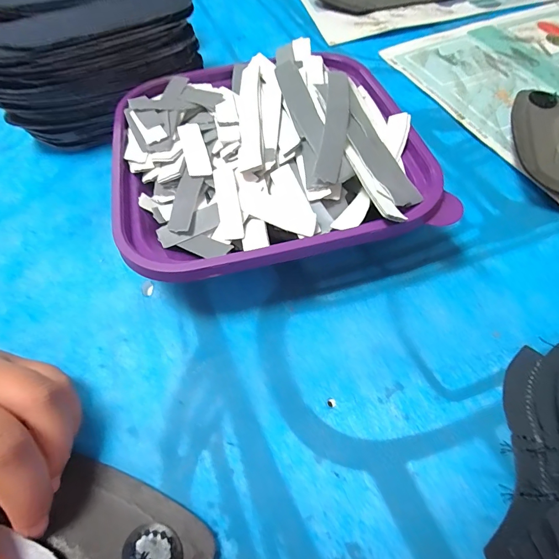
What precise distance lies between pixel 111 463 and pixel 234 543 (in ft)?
0.22

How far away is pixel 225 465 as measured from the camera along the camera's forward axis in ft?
0.52

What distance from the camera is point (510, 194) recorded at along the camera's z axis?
0.24 m

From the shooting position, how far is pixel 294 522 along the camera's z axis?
0.476 feet

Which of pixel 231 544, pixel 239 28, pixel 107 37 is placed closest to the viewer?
pixel 231 544

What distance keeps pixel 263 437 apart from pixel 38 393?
9.7 cm

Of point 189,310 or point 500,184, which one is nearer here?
point 189,310

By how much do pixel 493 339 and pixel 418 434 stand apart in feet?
0.21

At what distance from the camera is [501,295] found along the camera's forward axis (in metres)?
0.19

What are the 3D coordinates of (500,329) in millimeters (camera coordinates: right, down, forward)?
(117, 26, 183)

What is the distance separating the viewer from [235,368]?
0.583 ft

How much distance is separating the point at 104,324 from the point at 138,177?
0.09 metres

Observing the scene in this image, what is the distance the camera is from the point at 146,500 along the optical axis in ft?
0.48

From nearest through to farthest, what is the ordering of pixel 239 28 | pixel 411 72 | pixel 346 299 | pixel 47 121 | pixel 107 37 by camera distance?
1. pixel 346 299
2. pixel 107 37
3. pixel 47 121
4. pixel 411 72
5. pixel 239 28

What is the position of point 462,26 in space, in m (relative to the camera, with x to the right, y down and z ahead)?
(0.195, -0.270, 0.368)

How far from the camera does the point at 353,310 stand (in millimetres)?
193

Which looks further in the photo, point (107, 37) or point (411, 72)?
point (411, 72)

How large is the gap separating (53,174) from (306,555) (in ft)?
0.99

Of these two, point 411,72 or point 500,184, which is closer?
point 500,184

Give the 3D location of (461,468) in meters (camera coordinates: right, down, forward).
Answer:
(0.080, 0.083, 0.152)

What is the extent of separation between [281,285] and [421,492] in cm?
12.1

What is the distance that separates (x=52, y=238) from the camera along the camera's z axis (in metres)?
0.23

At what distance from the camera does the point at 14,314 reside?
0.20 m
